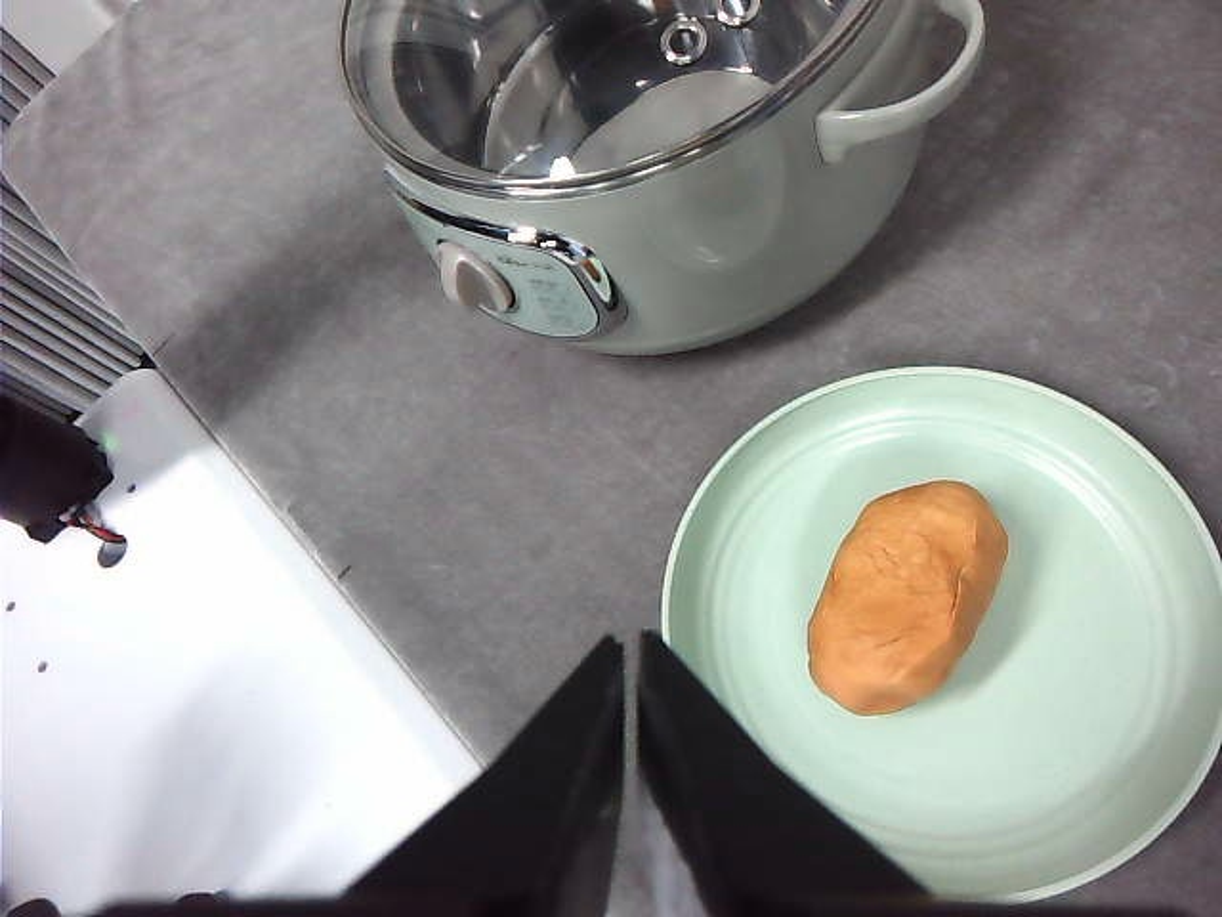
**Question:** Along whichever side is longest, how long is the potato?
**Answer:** About 9 centimetres.

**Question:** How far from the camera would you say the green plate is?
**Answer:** About 31 centimetres.

